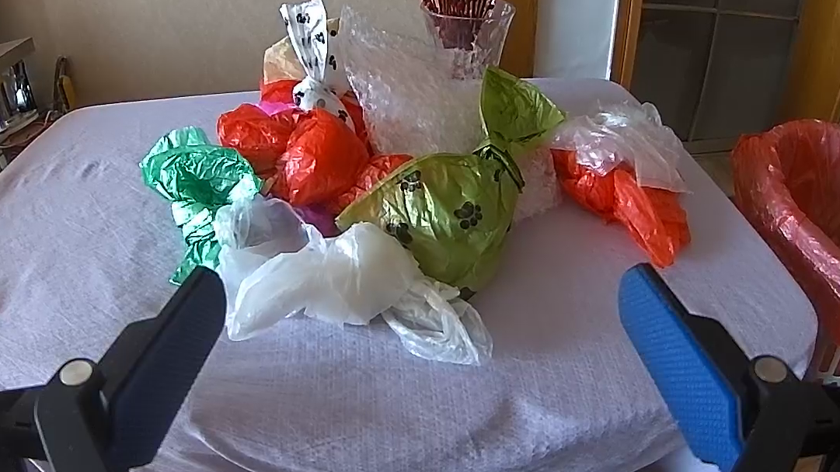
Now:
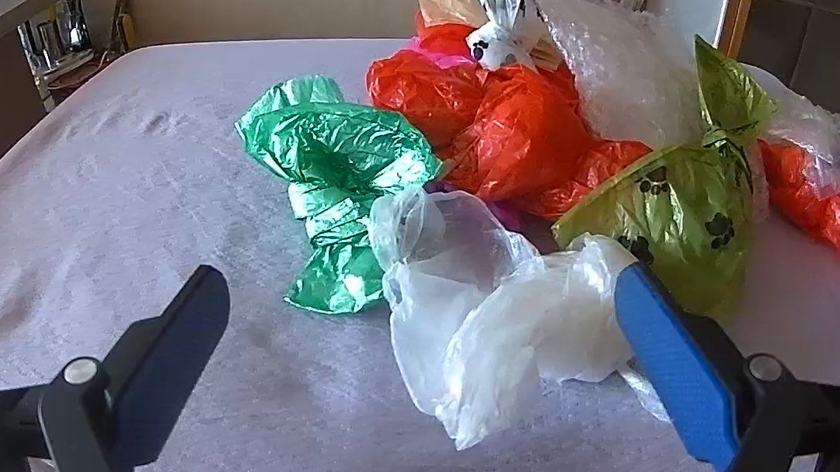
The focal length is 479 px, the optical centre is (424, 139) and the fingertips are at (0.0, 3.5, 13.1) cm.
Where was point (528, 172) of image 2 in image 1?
[317, 182]
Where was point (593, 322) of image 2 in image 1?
[343, 279]
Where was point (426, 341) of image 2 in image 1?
[235, 289]
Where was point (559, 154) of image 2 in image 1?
[338, 168]
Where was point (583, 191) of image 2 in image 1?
[361, 193]
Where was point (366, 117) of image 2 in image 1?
[217, 153]
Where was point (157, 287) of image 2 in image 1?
[89, 282]
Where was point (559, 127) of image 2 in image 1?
[337, 149]
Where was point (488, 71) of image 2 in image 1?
[301, 113]
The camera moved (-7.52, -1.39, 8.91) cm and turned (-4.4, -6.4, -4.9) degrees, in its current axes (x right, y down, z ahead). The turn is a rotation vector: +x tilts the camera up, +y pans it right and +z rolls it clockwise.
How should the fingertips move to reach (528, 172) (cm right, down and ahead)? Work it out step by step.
Same point in image 1: (317, 182)
Lens distortion: small
With the camera's turn undone = (317, 182) rotated by (4.4, 6.4, 4.9) degrees = (371, 138)
Parallax in x = 371 - 528 = -157 px
Pixels from centre = 371 - 424 = -53 px
Depth = (focal length × move right - pixels from centre × move ahead) / parallax = (479 × (-7.52) - (-53) × 8.91) / (-157) = (-3602.08 - (-472.23)) / (-157) = -3129.85 / (-157) = 19.9 cm
Right of the camera = (x - centre x) × depth / focal length = (528 - 424) × 19.9 / 479 = 4.3 cm
Down from the camera = (y - centre y) × depth / focal length = (172 - 139) × 19.9 / 479 = 1.4 cm
Offset = (right, down, depth) - fingertips = (4.3, 1.4, 19.9) - (0.0, 3.5, 13.1) = (4.3, -2.1, 6.8) cm
Would the fingertips close on that exact spot? no
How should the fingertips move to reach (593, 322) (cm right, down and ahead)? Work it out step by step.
Same point in image 1: (343, 279)
Lens distortion: too large to triangulate
Depth by eye ≈ 14.6 cm
Right of the camera ≈ 5.7 cm
Down from the camera ≈ 6.2 cm
Offset = (right, down, depth) - fingertips = (5.7, 6.2, 14.6) - (0.0, 3.5, 13.1) = (5.7, 2.7, 1.5) cm
Would the fingertips close on that exact spot? no
